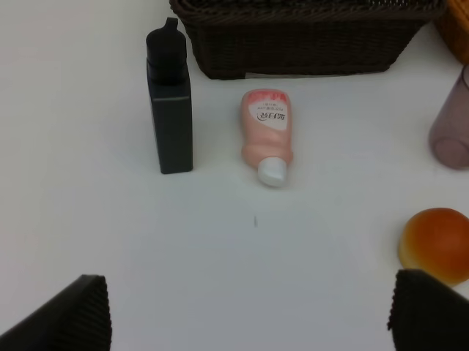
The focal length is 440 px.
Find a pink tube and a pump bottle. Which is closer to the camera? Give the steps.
Pink tube: at (268, 135), depth ≈ 44.5 cm
Pump bottle: at (169, 109), depth ≈ 37.4 cm
Comparison: 37.4 < 44.5
Answer: pump bottle
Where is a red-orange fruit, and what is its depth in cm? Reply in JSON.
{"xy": [435, 233], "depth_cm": 36.6}
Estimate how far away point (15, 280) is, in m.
0.374
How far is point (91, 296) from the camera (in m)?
0.108
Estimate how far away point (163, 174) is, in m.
0.447
